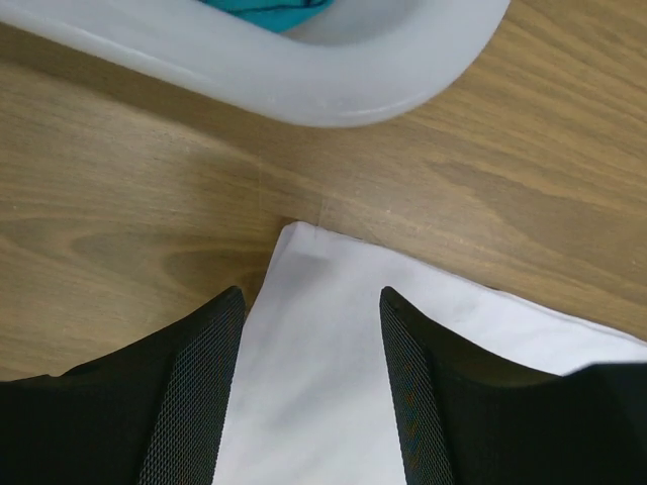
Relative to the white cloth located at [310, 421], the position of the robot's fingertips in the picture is higher.
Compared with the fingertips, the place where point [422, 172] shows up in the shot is higher.
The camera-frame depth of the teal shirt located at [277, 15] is 5.0 inches.
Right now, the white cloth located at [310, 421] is 3.3 inches from the gripper tips.
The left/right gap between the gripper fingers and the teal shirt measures 0.4 inches to the left.
